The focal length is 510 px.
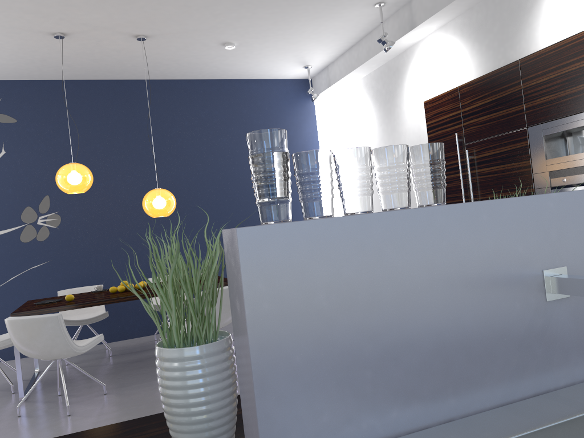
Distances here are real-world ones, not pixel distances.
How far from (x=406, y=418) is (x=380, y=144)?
611cm

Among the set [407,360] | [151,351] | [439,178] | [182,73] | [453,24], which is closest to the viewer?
[407,360]

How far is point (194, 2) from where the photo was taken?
483cm

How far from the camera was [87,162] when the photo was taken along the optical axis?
6.68 meters

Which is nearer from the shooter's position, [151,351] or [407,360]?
[407,360]

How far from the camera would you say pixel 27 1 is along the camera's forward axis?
14.6ft

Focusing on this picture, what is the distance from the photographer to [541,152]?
4283 millimetres

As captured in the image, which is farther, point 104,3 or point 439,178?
point 104,3

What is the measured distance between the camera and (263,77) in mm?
7533

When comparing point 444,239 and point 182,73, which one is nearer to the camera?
point 444,239

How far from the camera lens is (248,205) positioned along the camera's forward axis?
7.42m

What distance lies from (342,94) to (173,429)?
23.4 ft

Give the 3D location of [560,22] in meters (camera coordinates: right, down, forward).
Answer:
(2.15, -1.58, 4.06)

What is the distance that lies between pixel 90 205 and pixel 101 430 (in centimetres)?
591

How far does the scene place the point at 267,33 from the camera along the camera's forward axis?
5.83 metres

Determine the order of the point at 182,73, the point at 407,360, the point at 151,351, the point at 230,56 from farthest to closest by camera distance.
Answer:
1. the point at 182,73
2. the point at 230,56
3. the point at 151,351
4. the point at 407,360

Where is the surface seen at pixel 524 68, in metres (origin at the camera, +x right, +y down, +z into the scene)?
(2.00, -1.30, 4.36)

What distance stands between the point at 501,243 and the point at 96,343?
4076mm

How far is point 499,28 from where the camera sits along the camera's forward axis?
15.3 ft

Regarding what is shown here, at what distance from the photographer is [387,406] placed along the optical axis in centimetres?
88

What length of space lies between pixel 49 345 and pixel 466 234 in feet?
12.7

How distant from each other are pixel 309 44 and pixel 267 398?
6.07 metres

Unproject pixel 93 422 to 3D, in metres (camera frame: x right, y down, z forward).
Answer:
(-1.46, 1.50, 3.72)
